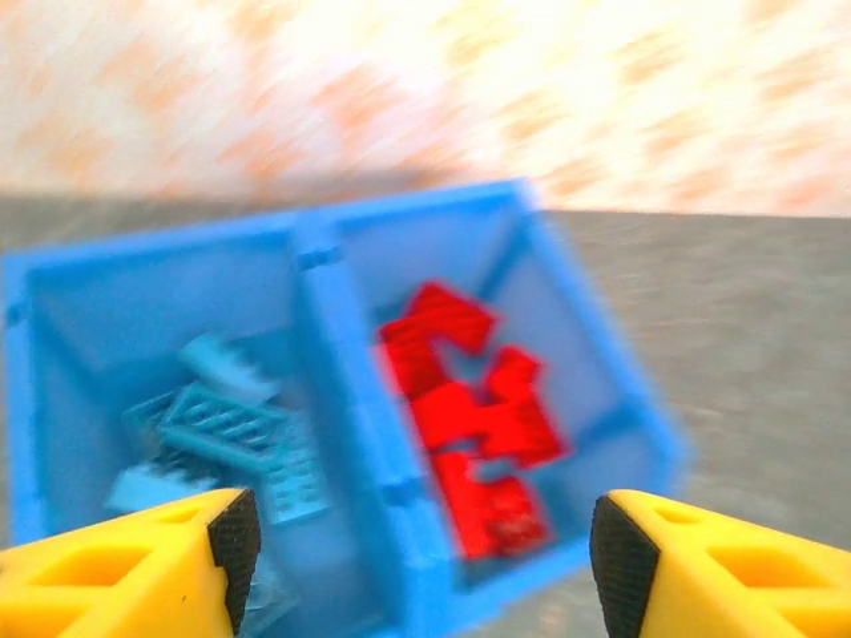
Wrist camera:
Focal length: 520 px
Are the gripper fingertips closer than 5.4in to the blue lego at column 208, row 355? no
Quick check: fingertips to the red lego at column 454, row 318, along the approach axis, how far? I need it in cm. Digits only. 28.9
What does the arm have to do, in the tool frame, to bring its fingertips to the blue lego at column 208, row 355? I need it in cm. left 13.8, down 9.1 and forward 21.5
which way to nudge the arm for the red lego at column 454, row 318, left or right right
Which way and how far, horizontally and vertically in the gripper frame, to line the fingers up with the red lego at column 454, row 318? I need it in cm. right 2.1 and down 9.9
